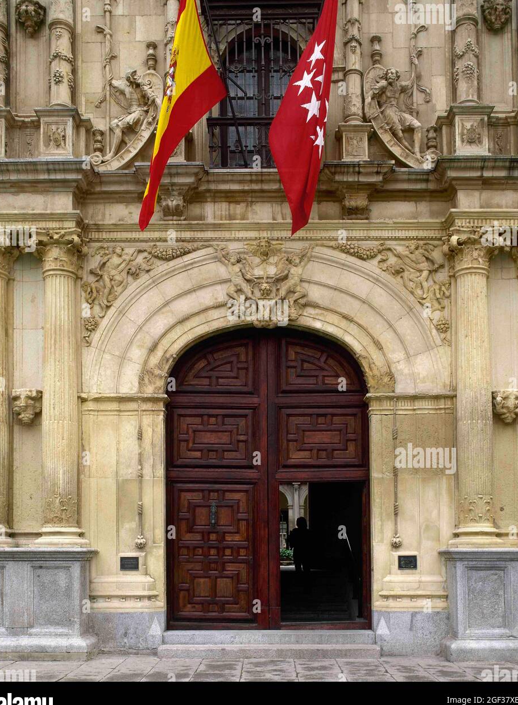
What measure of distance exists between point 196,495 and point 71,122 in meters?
5.43

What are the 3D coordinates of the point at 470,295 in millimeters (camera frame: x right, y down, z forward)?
(2855, -768, 14018)

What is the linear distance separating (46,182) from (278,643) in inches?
273

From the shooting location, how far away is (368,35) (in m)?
15.0

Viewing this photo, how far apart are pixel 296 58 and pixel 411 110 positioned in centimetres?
189

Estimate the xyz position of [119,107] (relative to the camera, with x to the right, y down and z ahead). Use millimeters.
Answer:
(-2011, -3529, 14940)

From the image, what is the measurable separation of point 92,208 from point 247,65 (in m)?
3.14

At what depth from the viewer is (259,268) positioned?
1448 centimetres

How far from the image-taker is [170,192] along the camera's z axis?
14265 millimetres

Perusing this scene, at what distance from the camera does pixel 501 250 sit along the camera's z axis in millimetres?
14290

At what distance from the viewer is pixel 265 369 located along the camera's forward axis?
1465 centimetres

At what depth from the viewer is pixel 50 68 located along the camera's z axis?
47.9 feet

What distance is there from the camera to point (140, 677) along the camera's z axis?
12101 millimetres

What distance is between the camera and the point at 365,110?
14696 millimetres

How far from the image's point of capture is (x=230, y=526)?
14387 mm

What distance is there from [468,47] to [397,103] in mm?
1236

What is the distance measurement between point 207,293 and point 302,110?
292 centimetres

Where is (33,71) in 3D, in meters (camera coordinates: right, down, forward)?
(-3.24, -4.03, 14.85)
